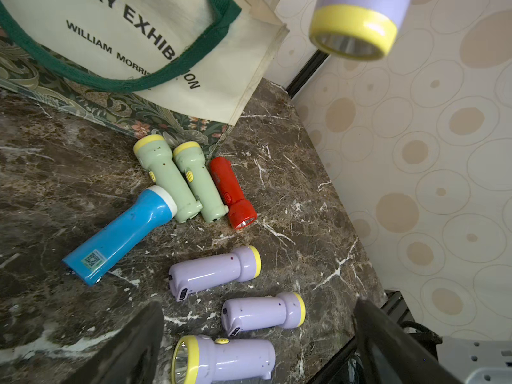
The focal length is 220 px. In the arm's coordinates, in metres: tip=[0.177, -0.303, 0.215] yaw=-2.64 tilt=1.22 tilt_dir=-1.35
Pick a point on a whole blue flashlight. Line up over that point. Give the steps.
Whole blue flashlight: at (152, 211)
Spot straight below the gripper: (138, 346)
Error right in the image ~ -0.033 m (measured in the arm's xy plane; from this camera angle, the point appears right of the landing spot)
Error up in the image ~ 0.122 m
Image right, in the arm's axes = (cos(yaw), sin(yaw)) = (cos(-2.64), sin(-2.64)) = (-0.877, -0.481)
Image up, in the arm's axes = (-sin(yaw), cos(yaw)) = (0.481, -0.877)
Move = error right * image right + error up * image up = -0.033 * (-0.877, -0.481) + 0.122 * (0.481, -0.877) = (0.088, -0.091) m
Target = tip + move = (0.177, -0.303) + (0.088, -0.091) = (0.265, -0.394) m
Length of the move = sqrt(0.088**2 + (-0.091)**2) = 0.127 m
Lined up already (within 0.02 m)? 0.127 >= 0.02, so no
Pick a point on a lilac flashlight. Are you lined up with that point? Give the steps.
Lilac flashlight: at (201, 274)
Spot straight below the gripper: (138, 346)
Error right in the image ~ 0.041 m
Error up in the image ~ 0.069 m
Image right, in the arm's axes = (cos(yaw), sin(yaw)) = (cos(-2.64), sin(-2.64)) = (-0.877, -0.481)
Image up, in the arm's axes = (-sin(yaw), cos(yaw)) = (0.481, -0.877)
Move = error right * image right + error up * image up = 0.041 * (-0.877, -0.481) + 0.069 * (0.481, -0.877) = (-0.003, -0.080) m
Target = tip + move = (0.177, -0.303) + (-0.003, -0.080) = (0.174, -0.383) m
Length of the move = sqrt((-0.003)**2 + (-0.080)**2) = 0.080 m
Lined up (within 0.02 m)? 0.080 >= 0.02, so no
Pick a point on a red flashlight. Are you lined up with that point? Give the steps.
Red flashlight: at (242, 213)
Spot straight below the gripper: (138, 346)
Error right in the image ~ 0.091 m
Error up in the image ~ 0.164 m
Image right, in the arm's axes = (cos(yaw), sin(yaw)) = (cos(-2.64), sin(-2.64)) = (-0.877, -0.481)
Image up, in the arm's axes = (-sin(yaw), cos(yaw)) = (0.481, -0.877)
Move = error right * image right + error up * image up = 0.091 * (-0.877, -0.481) + 0.164 * (0.481, -0.877) = (-0.001, -0.188) m
Target = tip + move = (0.177, -0.303) + (-0.001, -0.188) = (0.176, -0.491) m
Length of the move = sqrt((-0.001)**2 + (-0.188)**2) = 0.188 m
Lined up (within 0.02 m)? 0.188 >= 0.02, so no
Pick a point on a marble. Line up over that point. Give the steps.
Marble: at (48, 173)
Spot straight below the gripper: (138, 346)
Error right in the image ~ -0.145 m
Error up in the image ~ 0.149 m
Image right, in the arm's axes = (cos(yaw), sin(yaw)) = (cos(-2.64), sin(-2.64)) = (-0.877, -0.481)
Image up, in the arm's axes = (-sin(yaw), cos(yaw)) = (0.481, -0.877)
Move = error right * image right + error up * image up = -0.145 * (-0.877, -0.481) + 0.149 * (0.481, -0.877) = (0.199, -0.061) m
Target = tip + move = (0.177, -0.303) + (0.199, -0.061) = (0.376, -0.364) m
Length of the move = sqrt(0.199**2 + (-0.061)**2) = 0.208 m
Lined up already (within 0.02 m)? 0.208 >= 0.02, so no
